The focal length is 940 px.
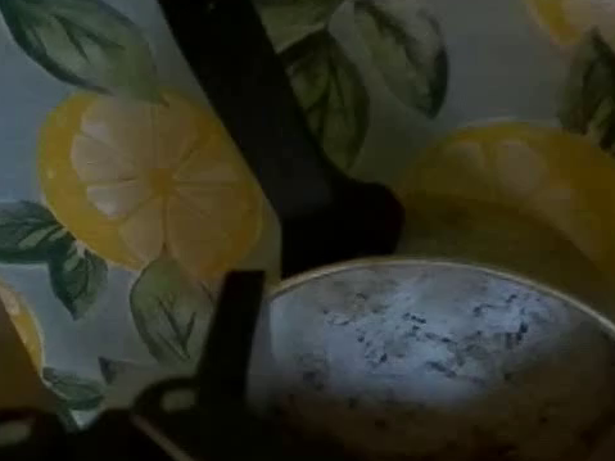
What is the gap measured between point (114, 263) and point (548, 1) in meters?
0.183

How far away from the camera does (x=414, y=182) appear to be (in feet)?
1.026

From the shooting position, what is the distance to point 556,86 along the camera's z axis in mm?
284

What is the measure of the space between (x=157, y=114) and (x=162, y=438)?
0.215 meters

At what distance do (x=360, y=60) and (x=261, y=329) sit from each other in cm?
16.6

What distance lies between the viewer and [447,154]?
0.304 m

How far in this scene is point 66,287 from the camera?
36.4 centimetres

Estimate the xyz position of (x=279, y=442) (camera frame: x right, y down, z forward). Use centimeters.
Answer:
(-0.3, 2.3, 10.5)

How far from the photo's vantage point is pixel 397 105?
11.71 inches

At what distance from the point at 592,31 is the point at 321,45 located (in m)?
0.081

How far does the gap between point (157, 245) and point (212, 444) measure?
0.242 metres

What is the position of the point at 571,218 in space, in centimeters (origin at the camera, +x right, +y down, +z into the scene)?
(8.8, -0.4, 31.0)

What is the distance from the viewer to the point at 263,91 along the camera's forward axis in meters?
0.262

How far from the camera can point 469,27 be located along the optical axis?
10.96 inches

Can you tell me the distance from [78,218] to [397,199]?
122 mm

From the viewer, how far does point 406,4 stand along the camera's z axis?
27.7 cm

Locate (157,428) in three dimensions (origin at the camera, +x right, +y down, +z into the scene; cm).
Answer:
(-1.7, 2.3, 11.2)

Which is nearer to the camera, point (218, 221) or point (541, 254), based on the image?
point (541, 254)

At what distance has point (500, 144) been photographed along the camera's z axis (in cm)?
29.9
